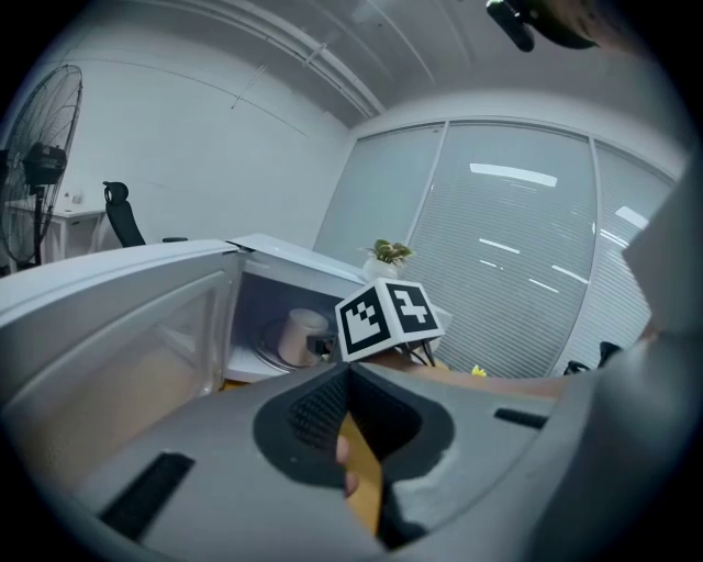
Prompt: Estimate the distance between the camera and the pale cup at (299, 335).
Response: The camera depth at the pale cup at (299, 335) is 0.9 feet.

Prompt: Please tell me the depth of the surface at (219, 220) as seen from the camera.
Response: The camera depth at the surface at (219, 220) is 4.2 feet.

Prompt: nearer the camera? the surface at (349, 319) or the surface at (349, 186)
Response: Of the surface at (349, 319) and the surface at (349, 186), the shallower in depth is the surface at (349, 319).

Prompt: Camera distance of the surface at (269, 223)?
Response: The surface at (269, 223) appears at a camera distance of 5.2 feet.

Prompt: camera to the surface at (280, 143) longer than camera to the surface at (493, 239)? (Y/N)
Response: Y.

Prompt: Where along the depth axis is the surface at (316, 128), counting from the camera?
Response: The surface at (316, 128) has a depth from the camera of 5.0 feet.

